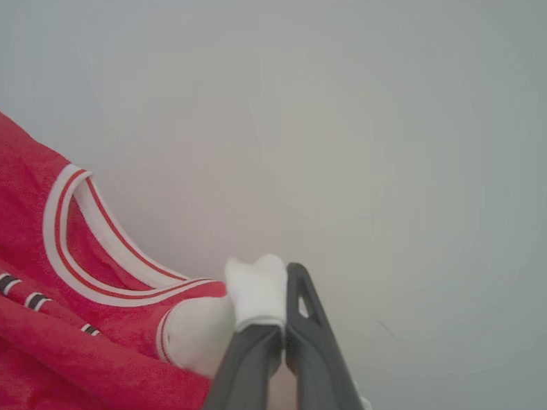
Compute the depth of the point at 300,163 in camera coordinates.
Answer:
22.6 centimeters.
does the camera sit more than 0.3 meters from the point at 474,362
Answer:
No.
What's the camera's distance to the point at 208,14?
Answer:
22.2 centimeters.
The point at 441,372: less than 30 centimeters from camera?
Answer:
Yes.
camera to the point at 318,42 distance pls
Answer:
20.0 centimeters.
